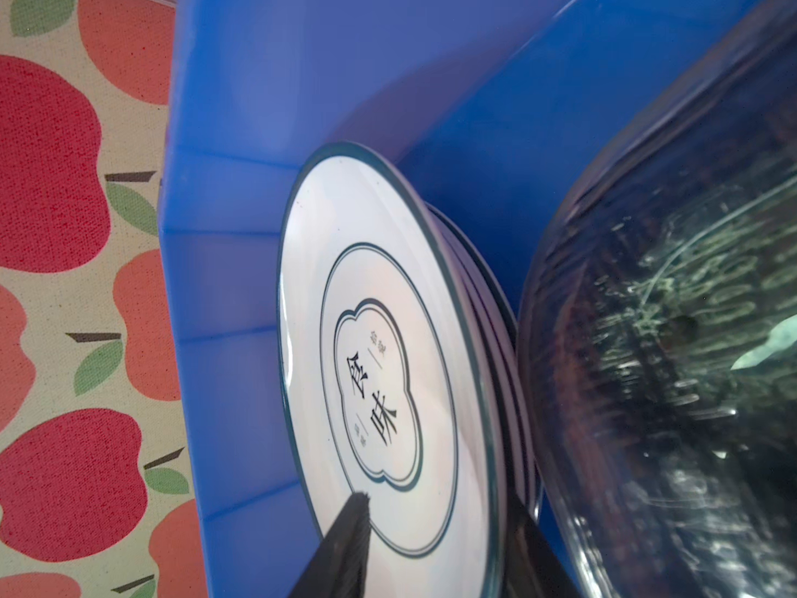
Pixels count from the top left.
What planar nudge makes the fingers point straight at the blue plastic bin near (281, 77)?
A: 1.8 inches right, then 3.7 inches up
B: 1.8 inches right, then 3.7 inches down
C: 1.8 inches left, then 3.7 inches down
D: 1.8 inches left, then 3.7 inches up
D

How far must the end effector move forward until its tips are level with the blue plastic bin?
A: 2.9 inches
B: 11.5 inches
C: 5.8 inches
A

